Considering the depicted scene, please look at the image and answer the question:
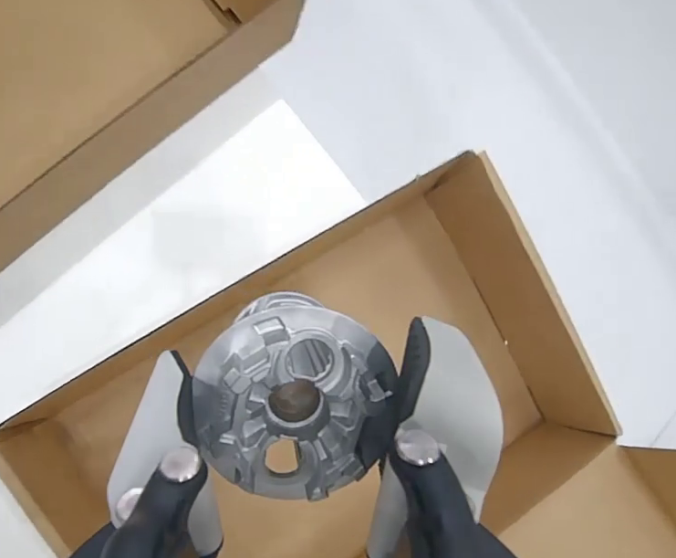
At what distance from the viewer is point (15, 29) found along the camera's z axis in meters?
0.28

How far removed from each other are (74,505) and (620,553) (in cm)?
33.5

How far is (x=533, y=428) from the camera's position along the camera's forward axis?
0.35 meters

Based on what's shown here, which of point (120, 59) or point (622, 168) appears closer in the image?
point (120, 59)

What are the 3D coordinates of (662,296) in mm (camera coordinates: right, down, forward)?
(512, 29, 718)

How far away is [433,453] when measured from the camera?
0.279ft

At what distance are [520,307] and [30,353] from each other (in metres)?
0.33

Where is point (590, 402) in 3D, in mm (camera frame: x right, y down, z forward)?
(172, 86, 306)

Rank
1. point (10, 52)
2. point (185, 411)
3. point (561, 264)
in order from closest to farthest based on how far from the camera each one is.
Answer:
1. point (185, 411)
2. point (10, 52)
3. point (561, 264)

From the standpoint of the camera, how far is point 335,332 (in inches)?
4.56

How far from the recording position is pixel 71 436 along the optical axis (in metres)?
0.26

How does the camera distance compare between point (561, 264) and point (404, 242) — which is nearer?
point (404, 242)

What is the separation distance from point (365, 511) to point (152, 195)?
0.876 ft

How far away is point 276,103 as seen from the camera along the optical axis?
319 millimetres

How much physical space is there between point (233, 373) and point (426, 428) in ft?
0.17

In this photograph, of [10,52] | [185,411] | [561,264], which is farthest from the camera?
[561,264]

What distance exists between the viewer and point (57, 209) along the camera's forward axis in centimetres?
25.4

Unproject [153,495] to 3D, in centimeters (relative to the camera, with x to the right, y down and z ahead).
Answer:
(-3.5, 4.0, 7.6)

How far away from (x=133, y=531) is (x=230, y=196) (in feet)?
0.85

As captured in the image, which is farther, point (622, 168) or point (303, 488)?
point (622, 168)

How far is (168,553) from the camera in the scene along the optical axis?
6.6 cm

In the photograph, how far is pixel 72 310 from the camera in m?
0.27

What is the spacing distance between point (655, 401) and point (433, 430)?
771 millimetres
